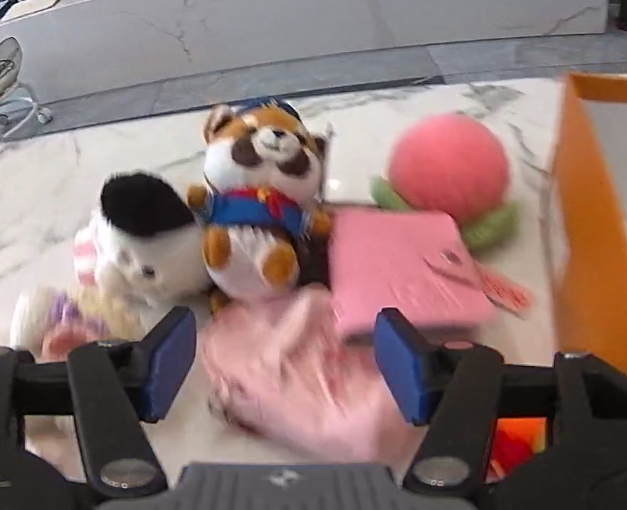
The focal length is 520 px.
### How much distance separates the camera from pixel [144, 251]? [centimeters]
27.3 centimeters.

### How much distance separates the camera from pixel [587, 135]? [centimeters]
23.7 centimeters.

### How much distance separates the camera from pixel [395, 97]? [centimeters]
49.2 centimeters.

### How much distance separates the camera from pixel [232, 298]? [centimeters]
30.1 centimeters.

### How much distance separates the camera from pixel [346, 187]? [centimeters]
40.5 centimeters.

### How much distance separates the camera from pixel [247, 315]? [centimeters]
28.1 centimeters.

